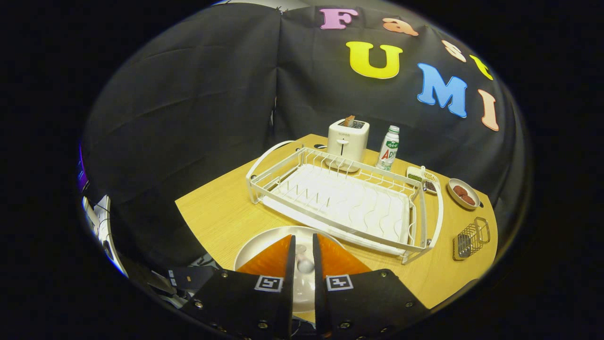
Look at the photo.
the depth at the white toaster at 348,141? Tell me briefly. About 18.1 inches from the camera.
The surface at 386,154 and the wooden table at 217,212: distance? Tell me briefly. 22.3 inches
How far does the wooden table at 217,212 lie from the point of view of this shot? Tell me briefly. Somewhere near 14.0 inches.
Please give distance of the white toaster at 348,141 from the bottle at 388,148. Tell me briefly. Estimated: 6.0 inches.
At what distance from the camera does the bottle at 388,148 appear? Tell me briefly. Looks like 18.4 inches.
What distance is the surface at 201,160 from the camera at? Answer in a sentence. Its depth is about 27.7 inches.
